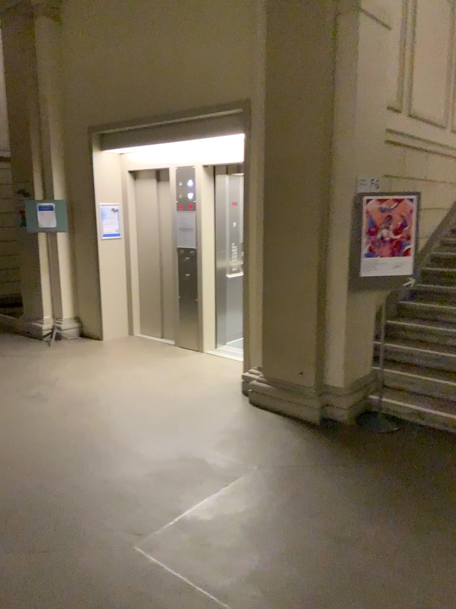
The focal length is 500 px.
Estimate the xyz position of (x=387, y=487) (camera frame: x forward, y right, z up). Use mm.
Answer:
(3088, 982, -1162)

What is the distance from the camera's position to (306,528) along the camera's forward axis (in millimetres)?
2709

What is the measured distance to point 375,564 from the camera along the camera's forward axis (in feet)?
7.99

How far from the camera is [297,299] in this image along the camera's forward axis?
13.4 ft

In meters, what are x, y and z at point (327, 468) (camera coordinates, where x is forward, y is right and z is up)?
(3.32, 0.66, -1.12)

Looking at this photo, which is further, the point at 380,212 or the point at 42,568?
the point at 380,212

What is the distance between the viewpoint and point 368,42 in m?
3.79

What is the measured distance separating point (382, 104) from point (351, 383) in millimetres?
2319

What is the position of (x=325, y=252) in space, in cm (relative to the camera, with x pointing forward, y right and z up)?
(393, 77, 36)

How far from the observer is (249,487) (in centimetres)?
311

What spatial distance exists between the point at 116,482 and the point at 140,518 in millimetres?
418

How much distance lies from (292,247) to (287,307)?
0.49 meters

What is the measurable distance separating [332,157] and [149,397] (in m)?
2.59

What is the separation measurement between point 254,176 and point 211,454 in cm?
231

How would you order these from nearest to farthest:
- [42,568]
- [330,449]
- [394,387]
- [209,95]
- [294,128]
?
[42,568] < [330,449] < [294,128] < [394,387] < [209,95]

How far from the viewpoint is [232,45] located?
15.3ft

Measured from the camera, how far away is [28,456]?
3.48m

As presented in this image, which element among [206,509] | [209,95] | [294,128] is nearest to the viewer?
[206,509]

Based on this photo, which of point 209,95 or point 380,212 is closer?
point 380,212

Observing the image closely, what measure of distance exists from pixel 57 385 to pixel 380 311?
10.2 ft

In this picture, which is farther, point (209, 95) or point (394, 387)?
point (209, 95)

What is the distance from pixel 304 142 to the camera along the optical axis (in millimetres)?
3854

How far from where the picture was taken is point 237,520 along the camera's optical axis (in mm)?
2779
